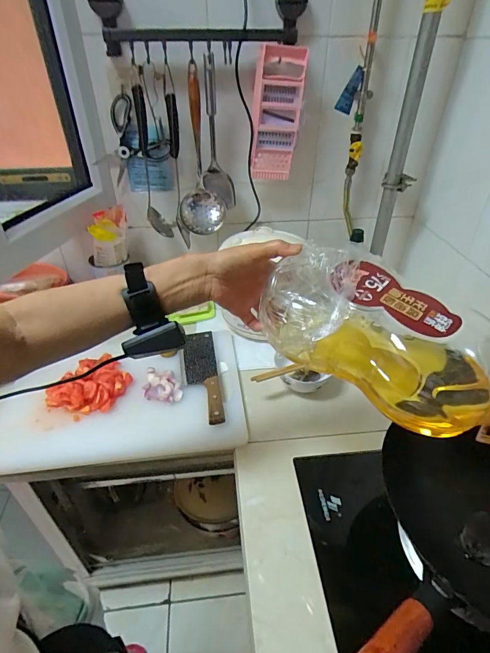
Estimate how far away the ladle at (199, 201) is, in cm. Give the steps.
Opposite edges: (188, 63), (221, 227)
True span ≈ 38.8 cm
Span in pixels = √((221 − 188)² + (227 − 63)²) = 167 px
Focal length ≈ 370 px
Distance = focal length × true span ÷ span in pixels = 370 × 38.8 ÷ 167 = 86.0 cm
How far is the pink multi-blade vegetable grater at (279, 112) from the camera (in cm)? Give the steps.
Opposite edges: (284, 45), (266, 180)
True span ≈ 30.6 cm
Span in pixels = √((284 − 266)² + (180 − 45)²) = 136 px
Distance = focal length × true span ÷ span in pixels = 370 × 30.6 ÷ 136 = 83.2 cm
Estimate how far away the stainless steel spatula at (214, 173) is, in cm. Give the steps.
Opposite edges: (203, 56), (227, 210)
True span ≈ 37.1 cm
Span in pixels = √((227 − 203)² + (210 − 56)²) = 156 px
Distance = focal length × true span ÷ span in pixels = 370 × 37.1 ÷ 156 = 88.0 cm
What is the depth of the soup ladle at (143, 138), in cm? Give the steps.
Opposite edges: (132, 61), (170, 237)
True span ≈ 42.9 cm
Span in pixels = √((170 − 132)² + (237 − 61)²) = 180 px
Distance = focal length × true span ÷ span in pixels = 370 × 42.9 ÷ 180 = 88.2 cm
